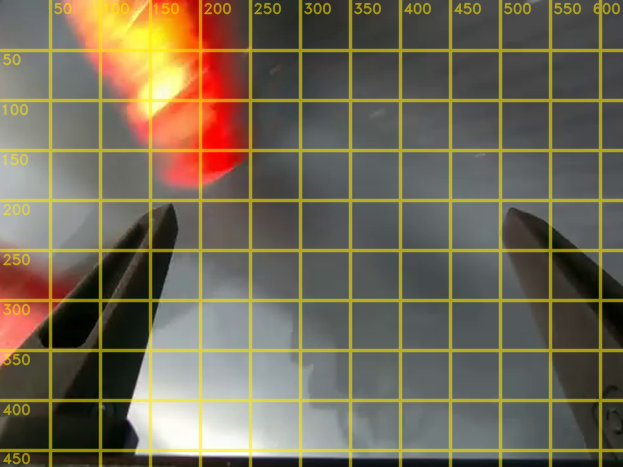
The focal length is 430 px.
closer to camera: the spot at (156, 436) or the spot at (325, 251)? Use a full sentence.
Between the spot at (156, 436) and the spot at (325, 251), the one more in the foreground is the spot at (156, 436).
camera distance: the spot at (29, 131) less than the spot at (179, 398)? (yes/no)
no
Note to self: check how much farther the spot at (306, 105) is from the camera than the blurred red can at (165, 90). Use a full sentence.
The depth gap between the blurred red can at (165, 90) and the farther spot at (306, 105) is 9.2 centimeters.
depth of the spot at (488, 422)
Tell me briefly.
The spot at (488, 422) sits 25.6 centimeters from the camera.
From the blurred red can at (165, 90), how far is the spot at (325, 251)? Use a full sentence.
A straight line from the blurred red can at (165, 90) to the spot at (325, 251) would be 15.1 centimeters long.
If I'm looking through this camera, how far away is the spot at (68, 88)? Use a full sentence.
The range from the camera to the spot at (68, 88) is 39.5 centimeters.
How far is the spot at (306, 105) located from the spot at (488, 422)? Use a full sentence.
The spot at (488, 422) lies at a distance from the spot at (306, 105) of about 26.4 centimeters.
